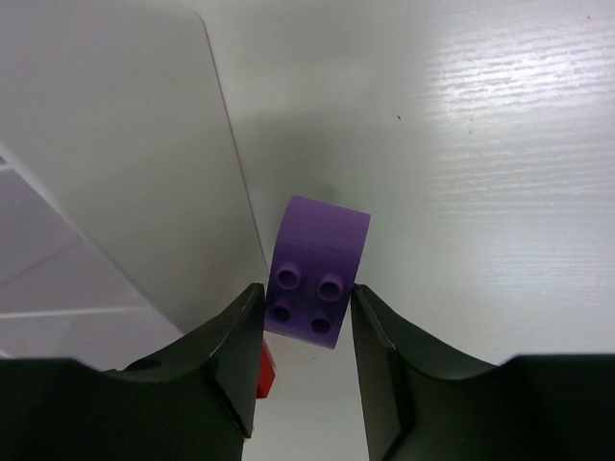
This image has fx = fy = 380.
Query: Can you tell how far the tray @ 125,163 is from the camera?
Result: 10.9 centimeters
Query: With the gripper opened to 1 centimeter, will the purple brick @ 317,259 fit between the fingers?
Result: No
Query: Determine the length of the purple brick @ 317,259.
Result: 5.4 centimeters
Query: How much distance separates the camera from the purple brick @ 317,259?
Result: 13.5 centimeters
